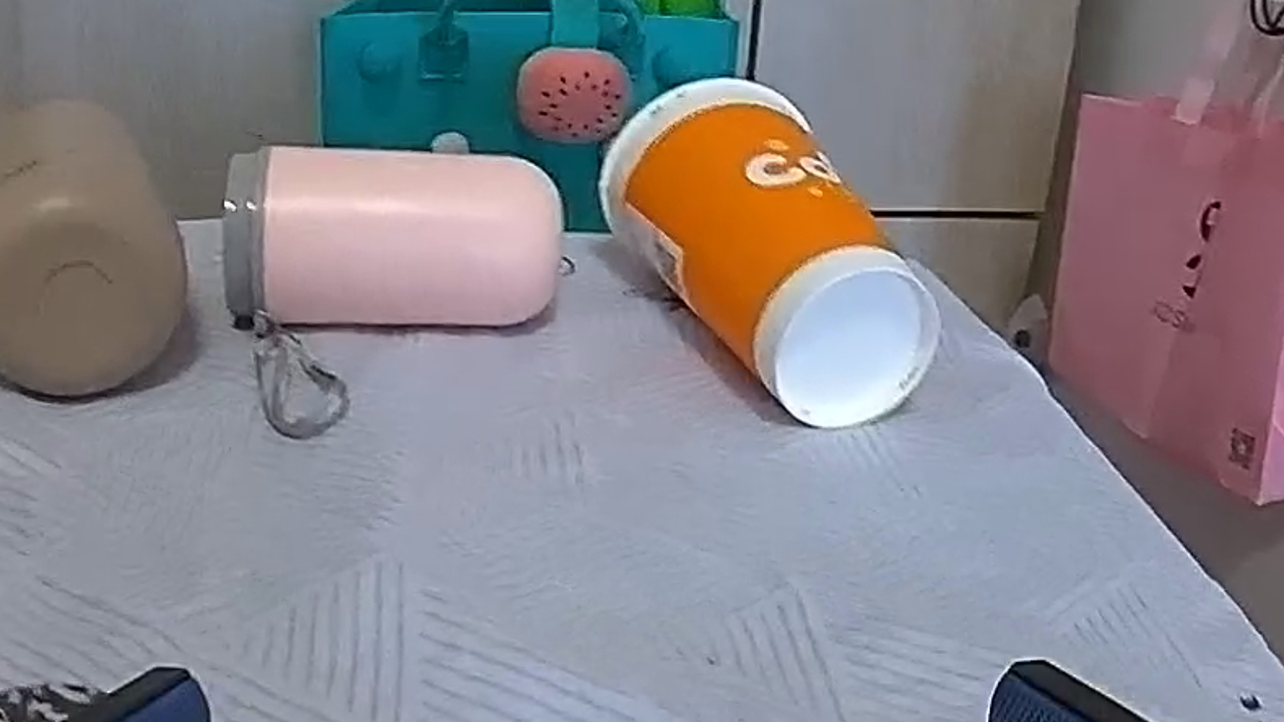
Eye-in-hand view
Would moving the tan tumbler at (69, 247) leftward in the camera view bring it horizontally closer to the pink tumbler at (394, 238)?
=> No
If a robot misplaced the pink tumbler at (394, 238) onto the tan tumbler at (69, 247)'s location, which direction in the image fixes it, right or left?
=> Right
